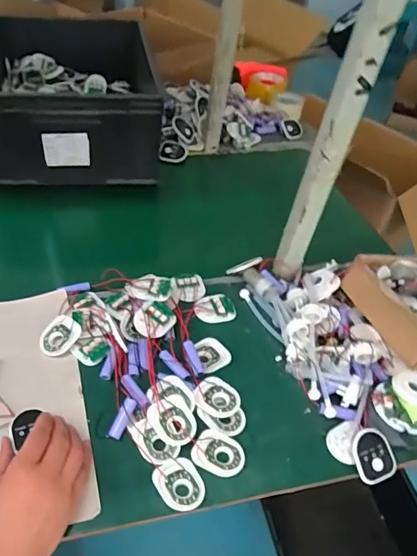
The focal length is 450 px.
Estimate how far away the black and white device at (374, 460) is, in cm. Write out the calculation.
Endpoints: (362, 428), (382, 482)
Real size: about 6.5 cm
Apparent size = sqrt((382 - 362)^2 + (482 - 428)^2) = 58 px
Distance = focal length * real size / apparent size = 450 * 6.5 / 58 = 50.4 cm
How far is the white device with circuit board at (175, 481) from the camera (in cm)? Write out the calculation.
Endpoints: (165, 461), (194, 510)
Real size: about 6.2 cm
Apparent size = sqrt((194 - 165)^2 + (510 - 461)^2) = 57 px
Distance = focal length * real size / apparent size = 450 * 6.2 / 57 = 48.9 cm
